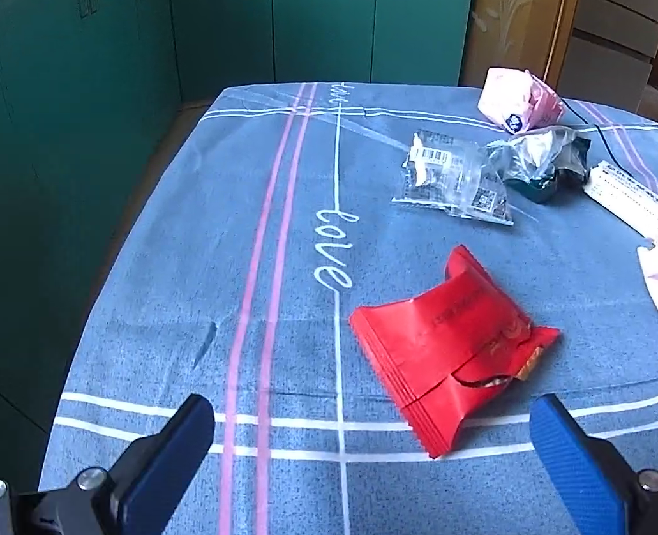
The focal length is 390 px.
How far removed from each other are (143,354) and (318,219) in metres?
0.130

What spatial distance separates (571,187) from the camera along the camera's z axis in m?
0.276

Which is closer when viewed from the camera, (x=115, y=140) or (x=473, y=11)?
(x=115, y=140)

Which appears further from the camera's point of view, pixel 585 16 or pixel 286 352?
pixel 585 16

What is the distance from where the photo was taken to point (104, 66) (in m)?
0.844

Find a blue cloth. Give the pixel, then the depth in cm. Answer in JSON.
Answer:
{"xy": [233, 274], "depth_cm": 21.1}

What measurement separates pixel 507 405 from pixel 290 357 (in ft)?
0.324

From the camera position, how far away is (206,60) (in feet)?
4.871

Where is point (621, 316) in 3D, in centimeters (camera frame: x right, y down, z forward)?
(17.2, 2.7, 18.3)

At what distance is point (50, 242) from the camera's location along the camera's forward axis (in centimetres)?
66.0

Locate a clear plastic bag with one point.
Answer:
(450, 177)

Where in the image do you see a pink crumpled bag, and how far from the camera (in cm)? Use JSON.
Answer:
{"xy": [514, 98], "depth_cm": 31.6}

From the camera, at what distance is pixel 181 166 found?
0.979 ft

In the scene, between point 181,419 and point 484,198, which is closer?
point 181,419

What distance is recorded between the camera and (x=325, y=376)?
16.4cm

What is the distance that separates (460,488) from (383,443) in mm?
36

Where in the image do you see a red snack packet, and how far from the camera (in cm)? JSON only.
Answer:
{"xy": [450, 350], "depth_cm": 14.0}

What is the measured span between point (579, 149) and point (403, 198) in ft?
0.499

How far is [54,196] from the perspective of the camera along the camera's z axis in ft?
2.211

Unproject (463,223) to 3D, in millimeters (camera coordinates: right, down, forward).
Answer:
(87, -30, 243)

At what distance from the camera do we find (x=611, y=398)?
14.8 cm

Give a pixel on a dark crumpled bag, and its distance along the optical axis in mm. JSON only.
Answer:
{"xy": [546, 159], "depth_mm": 245}
